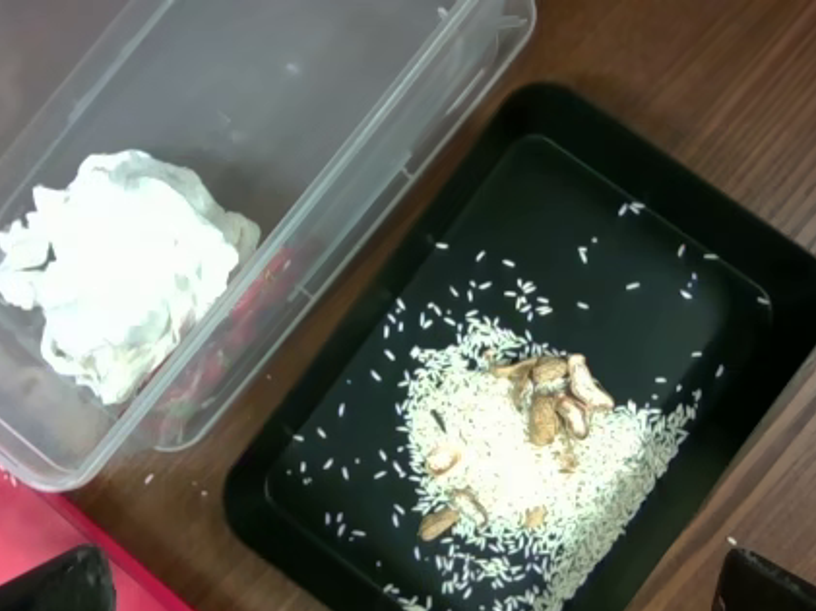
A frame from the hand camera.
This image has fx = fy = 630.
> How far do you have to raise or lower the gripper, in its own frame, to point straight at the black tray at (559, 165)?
20mm up
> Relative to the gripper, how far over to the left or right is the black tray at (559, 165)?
77mm to the right
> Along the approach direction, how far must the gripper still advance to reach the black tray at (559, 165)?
276mm
